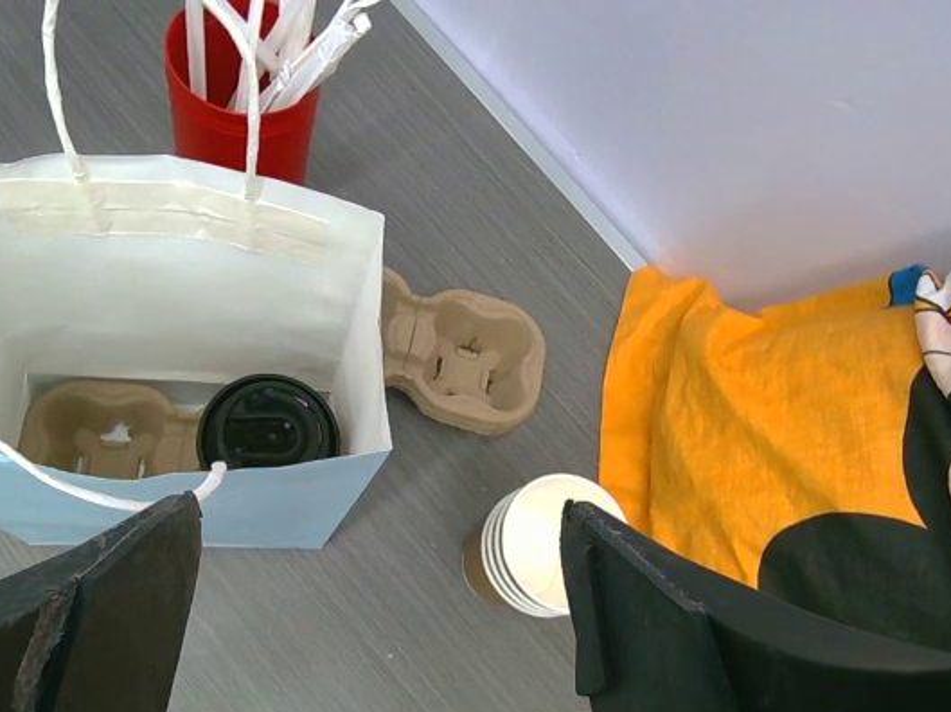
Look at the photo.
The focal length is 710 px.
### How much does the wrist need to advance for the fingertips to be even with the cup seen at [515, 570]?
5.1 inches

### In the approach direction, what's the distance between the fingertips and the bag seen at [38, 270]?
8.6 inches

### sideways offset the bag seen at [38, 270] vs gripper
Left by 7.2 inches

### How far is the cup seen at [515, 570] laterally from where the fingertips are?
Right by 3.1 inches

